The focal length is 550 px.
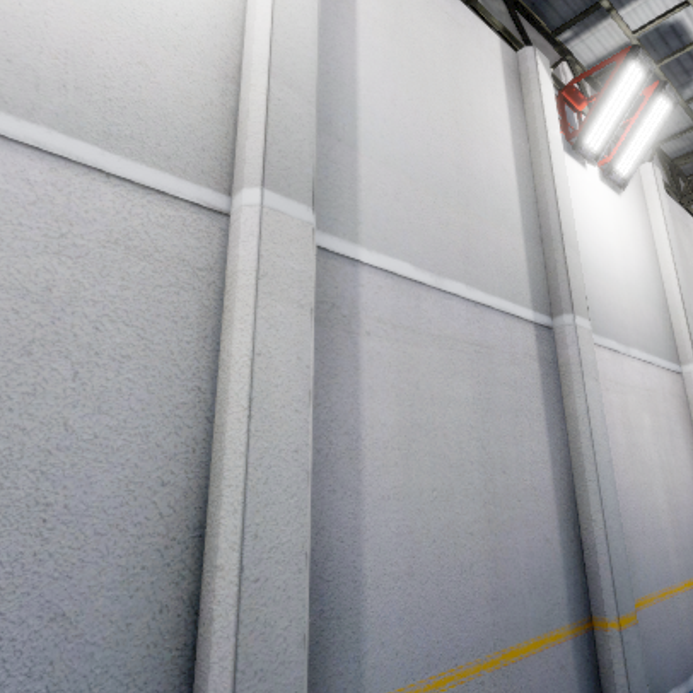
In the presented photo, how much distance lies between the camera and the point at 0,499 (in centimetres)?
256

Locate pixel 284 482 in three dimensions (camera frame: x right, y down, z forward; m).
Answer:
(-0.33, 0.74, 3.16)

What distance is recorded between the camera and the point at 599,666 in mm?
5138

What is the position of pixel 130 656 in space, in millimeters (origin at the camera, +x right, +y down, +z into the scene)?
(-962, 1399, 2757)

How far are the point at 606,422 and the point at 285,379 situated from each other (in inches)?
185

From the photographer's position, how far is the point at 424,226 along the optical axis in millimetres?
4855

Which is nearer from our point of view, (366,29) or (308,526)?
(308,526)

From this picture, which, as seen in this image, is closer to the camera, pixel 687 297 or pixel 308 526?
pixel 308 526

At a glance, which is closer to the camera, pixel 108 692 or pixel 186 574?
pixel 108 692

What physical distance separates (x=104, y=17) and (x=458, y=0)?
184 inches

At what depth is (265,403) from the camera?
10.4 feet

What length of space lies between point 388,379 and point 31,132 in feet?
8.72

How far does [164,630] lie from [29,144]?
2496 millimetres

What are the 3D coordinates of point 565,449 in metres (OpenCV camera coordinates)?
(2.32, 1.07, 5.61)

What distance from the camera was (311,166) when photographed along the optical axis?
3786 mm

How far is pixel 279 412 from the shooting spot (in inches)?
127

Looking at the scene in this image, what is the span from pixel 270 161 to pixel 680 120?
10.2 meters

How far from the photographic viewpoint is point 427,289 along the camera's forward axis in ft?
15.4

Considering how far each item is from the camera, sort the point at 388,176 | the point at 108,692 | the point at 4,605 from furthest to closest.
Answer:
the point at 388,176 → the point at 108,692 → the point at 4,605

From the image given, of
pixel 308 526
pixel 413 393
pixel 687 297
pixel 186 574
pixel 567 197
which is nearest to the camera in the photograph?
pixel 186 574

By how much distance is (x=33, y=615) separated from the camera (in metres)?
2.56

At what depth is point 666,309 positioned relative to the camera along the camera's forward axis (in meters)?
8.73

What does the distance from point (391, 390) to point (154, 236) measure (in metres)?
1.97
